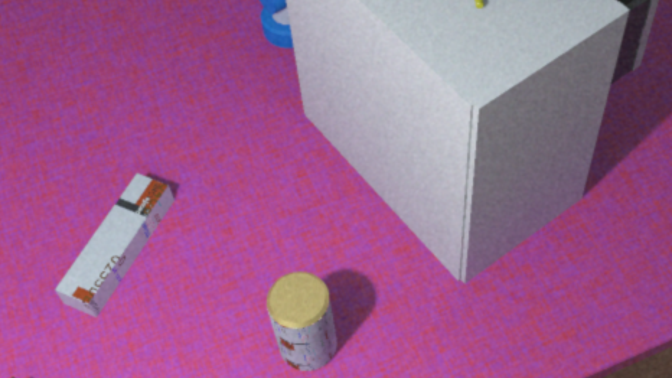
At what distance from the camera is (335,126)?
1.241 meters

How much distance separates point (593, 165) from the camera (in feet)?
4.086

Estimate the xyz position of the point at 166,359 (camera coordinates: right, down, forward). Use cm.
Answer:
(-19.3, 19.5, 114.4)

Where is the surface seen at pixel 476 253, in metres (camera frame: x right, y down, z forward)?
(0.161, 0.073, 1.123)

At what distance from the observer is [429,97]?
95.1 centimetres

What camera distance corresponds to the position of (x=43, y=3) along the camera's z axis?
1.467 m

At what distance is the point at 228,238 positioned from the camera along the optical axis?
122.6cm

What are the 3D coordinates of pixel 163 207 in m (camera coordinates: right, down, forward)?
(-0.213, 0.022, 1.240)

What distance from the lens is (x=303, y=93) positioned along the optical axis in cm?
127.6

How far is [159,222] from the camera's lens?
4.081 ft

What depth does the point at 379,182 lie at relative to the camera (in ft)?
3.985

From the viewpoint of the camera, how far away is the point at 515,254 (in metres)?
1.184
